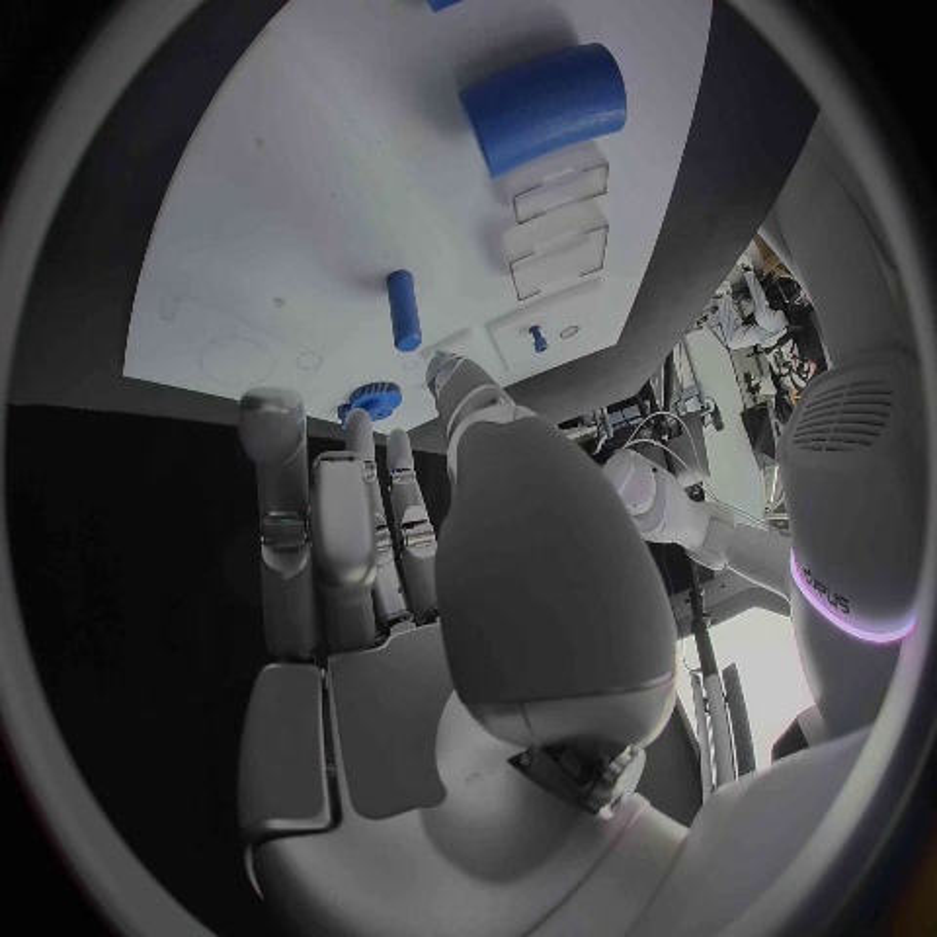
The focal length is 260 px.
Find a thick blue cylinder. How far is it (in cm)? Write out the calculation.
Position in the image: (401, 293)
Opposite edges: (398, 272), (409, 350)
Span in the image = sqrt((409 - 398)**2 + (350 - 272)**2) = 79 px
Physical span ~ 4.1 cm
Depth = focal length * physical span / span in the image = 260 * 4.1 / 79 = 13.5 cm
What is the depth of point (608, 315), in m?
0.249
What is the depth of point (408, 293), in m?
0.136
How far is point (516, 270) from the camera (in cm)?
14.6
